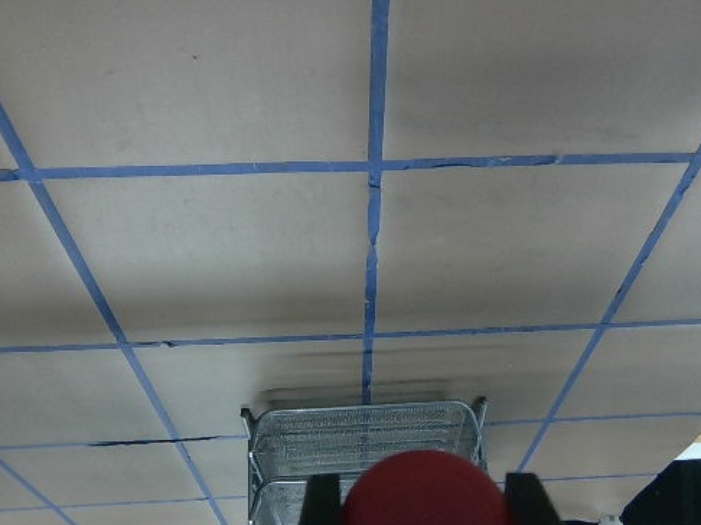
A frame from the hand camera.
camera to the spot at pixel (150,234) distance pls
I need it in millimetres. ~530 mm
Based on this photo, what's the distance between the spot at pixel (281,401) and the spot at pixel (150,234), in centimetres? ~32.1 cm
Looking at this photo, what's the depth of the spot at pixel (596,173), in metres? ~0.495 m
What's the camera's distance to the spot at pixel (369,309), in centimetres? ~63.2 cm
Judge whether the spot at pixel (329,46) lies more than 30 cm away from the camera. yes
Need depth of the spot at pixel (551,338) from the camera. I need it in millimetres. ~692 mm
